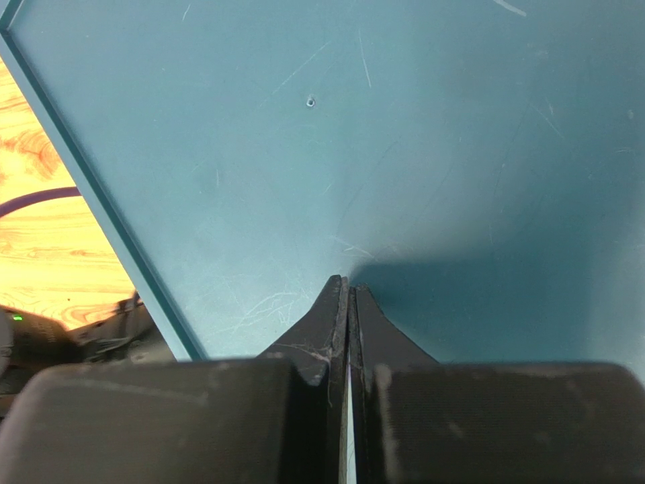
Q1. What depth would a depth sensor at the camera report for the lid located at x=540, y=152, in meters?
A1. 0.126 m

Q2. What's the camera's distance to the surface at x=107, y=177, in meters?
A2. 0.218 m

Q3. How far off is the surface at x=558, y=269 from whoever took this picture, in meters?
A3. 0.127 m

Q4. In this picture, how far from the camera is the surface at x=536, y=308, in meters?
A4. 0.132 m

Q5. How far apart are the surface at x=558, y=269 and the lid located at x=540, y=152 in real space, point to point, in meters?
A5. 0.037 m

Q6. distance the surface at x=195, y=62 and the surface at x=85, y=27
Answer in meters.
A6. 0.073 m

Q7. Which one is closer up, the surface at x=85, y=27 or the surface at x=195, y=62?
A7. The surface at x=195, y=62

Q8. Kindly provide the distance between the surface at x=245, y=268 and the surface at x=107, y=177. Answer in meters.
A8. 0.089 m

